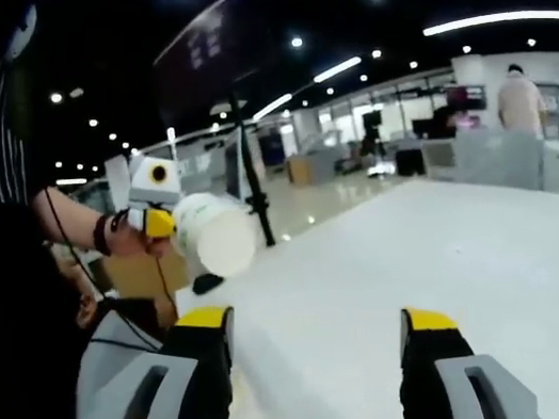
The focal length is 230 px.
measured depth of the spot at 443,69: 3.3 m
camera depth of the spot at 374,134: 4.4 m
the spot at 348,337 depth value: 0.3 m
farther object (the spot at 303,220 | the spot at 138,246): The spot at 303,220
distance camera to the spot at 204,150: 5.5 m
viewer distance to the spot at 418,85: 4.0 m
